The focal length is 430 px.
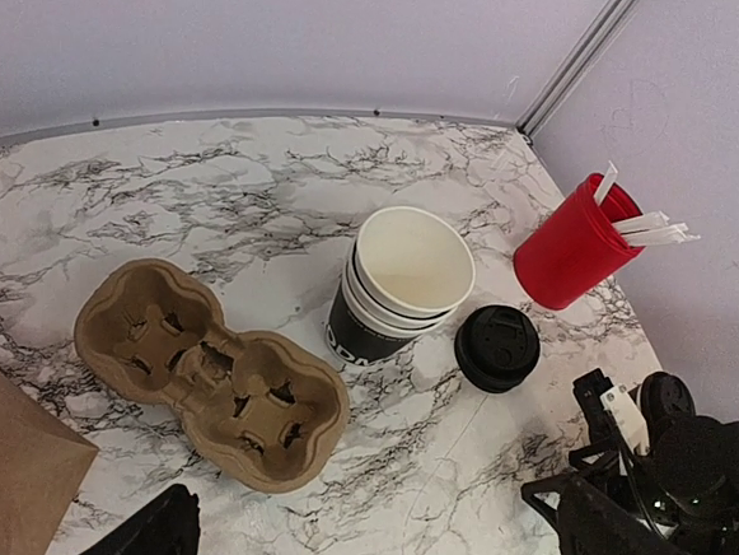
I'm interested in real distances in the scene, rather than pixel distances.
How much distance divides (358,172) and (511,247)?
229 millimetres

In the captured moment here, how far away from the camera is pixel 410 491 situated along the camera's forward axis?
34.4 centimetres

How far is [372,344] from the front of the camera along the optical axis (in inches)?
13.01

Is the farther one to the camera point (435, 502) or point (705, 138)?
point (705, 138)

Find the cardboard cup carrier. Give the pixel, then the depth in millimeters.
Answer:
[213, 376], 293 millimeters

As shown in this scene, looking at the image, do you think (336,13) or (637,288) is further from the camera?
(637,288)

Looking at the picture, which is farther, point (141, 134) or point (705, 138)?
point (705, 138)

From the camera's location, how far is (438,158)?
608 mm

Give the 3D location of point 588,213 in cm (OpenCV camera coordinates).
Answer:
(23.8, -7.1, 42.4)

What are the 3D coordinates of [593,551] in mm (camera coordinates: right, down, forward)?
(49, 59, 71)

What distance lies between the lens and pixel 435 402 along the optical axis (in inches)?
15.72

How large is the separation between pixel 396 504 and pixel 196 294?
240 millimetres

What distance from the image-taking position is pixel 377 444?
358mm

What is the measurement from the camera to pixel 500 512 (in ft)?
1.172

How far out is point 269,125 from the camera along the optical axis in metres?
0.526

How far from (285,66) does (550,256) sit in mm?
414

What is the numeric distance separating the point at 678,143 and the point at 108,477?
2.741 feet

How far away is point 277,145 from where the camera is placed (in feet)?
1.678
